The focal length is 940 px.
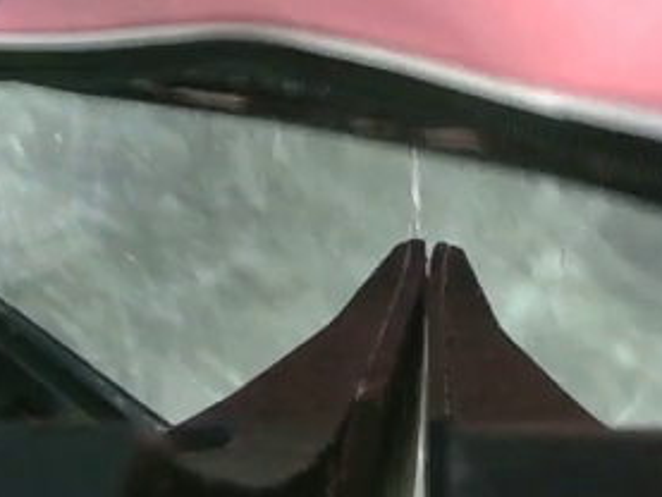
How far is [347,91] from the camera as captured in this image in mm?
183

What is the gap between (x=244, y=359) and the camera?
0.296 m

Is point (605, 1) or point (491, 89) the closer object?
point (605, 1)

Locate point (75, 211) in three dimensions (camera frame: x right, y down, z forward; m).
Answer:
(-0.085, -0.014, 0.332)

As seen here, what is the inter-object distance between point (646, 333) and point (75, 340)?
283mm

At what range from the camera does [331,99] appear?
188 mm

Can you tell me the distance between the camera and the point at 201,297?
0.295m

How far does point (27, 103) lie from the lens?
1.037 feet

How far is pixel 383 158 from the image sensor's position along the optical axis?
0.198 m

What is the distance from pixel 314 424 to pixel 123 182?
8.83 inches

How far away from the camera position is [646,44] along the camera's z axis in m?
0.135

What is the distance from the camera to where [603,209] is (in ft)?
0.527

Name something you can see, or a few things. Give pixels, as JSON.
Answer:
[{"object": "thin pale strand", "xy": [417, 189]}]

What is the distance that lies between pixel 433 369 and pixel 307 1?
10.2cm

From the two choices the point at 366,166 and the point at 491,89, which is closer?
the point at 491,89

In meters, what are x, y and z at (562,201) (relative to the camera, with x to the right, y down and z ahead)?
(0.042, -0.008, 0.167)

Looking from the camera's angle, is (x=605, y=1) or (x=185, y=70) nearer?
(x=605, y=1)

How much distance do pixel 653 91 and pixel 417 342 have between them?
62 mm
